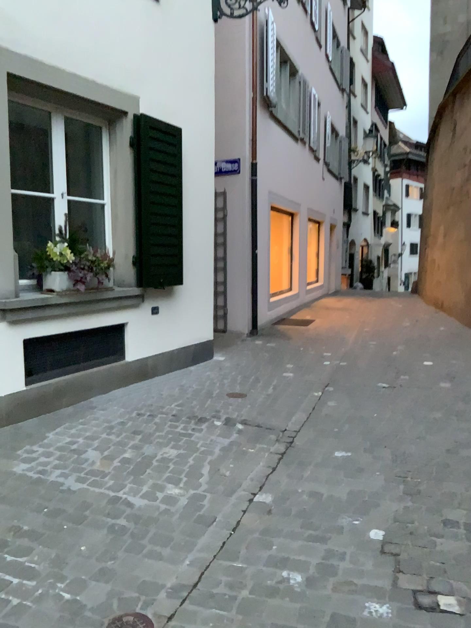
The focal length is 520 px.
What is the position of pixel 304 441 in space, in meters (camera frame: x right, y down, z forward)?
(0.46, 0.89, 3.44)

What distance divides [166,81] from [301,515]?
404cm

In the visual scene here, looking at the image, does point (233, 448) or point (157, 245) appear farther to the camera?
point (157, 245)

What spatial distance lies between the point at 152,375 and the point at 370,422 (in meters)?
2.04

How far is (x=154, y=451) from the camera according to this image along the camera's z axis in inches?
126

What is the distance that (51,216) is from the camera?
4.00m

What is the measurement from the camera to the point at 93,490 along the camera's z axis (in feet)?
8.86

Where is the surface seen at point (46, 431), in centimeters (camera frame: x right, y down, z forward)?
(-123, 82, 343)

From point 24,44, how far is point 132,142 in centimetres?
120

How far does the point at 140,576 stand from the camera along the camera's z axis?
6.81ft

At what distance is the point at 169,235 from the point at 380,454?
2837 millimetres

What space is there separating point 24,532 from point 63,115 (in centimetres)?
315

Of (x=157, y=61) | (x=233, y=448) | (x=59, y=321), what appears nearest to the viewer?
(x=233, y=448)

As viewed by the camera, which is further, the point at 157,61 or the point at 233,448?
the point at 157,61

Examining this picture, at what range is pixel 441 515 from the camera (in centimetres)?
248

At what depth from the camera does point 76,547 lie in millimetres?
2232

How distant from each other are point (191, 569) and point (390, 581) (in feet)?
2.58

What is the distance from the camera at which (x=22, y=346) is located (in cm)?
372

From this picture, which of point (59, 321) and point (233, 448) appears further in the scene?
point (59, 321)

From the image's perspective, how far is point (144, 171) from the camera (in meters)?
4.66

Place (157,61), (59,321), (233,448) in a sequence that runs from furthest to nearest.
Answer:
(157,61) → (59,321) → (233,448)

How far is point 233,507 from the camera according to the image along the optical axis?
2.61m

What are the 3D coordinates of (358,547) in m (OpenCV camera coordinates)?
(0.53, 1.03, 2.24)
